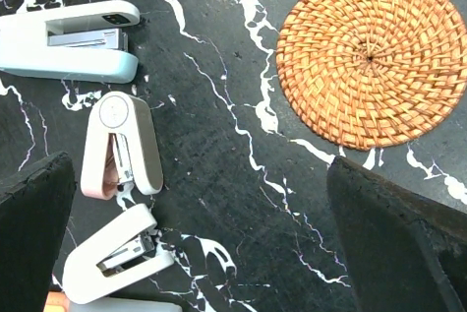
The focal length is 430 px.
The wicker coaster located at (374, 47): left or right of the hand?

right

What's the forward offset of the wicker coaster located at (374, 47) from the fingertips along the tool axis in centimetres? Digits only.

10.3

